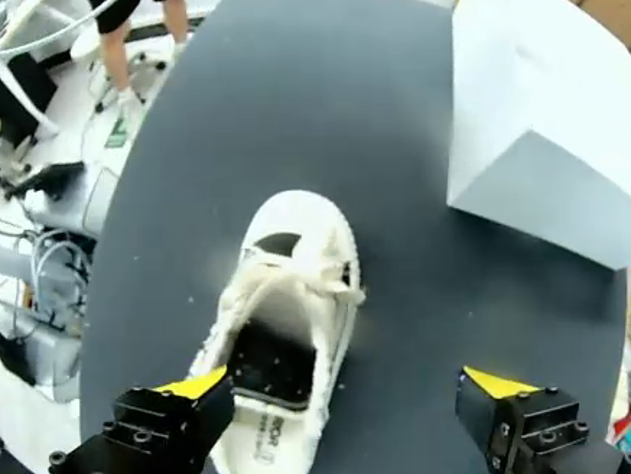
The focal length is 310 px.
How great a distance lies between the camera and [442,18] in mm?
377

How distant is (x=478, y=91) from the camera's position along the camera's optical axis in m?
0.249

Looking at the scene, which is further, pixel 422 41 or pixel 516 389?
pixel 422 41

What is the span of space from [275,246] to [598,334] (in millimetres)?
398

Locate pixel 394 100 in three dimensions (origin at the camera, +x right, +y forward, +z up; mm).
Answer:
(87, 321, 160)

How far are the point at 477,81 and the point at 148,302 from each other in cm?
39.4

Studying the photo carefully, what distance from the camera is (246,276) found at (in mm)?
191

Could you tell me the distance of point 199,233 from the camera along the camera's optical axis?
278mm

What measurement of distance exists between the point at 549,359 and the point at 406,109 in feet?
1.069

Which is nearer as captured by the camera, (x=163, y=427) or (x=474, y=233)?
(x=163, y=427)

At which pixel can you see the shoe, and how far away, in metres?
(277, 344), 0.189 metres

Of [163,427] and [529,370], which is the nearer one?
[163,427]

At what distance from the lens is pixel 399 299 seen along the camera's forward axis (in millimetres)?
262

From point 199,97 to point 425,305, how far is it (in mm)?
340

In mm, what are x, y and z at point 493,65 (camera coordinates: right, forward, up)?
(157, 217, 165)

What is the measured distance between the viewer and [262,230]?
0.222 metres

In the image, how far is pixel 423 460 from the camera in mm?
218

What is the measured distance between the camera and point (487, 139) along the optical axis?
0.217m
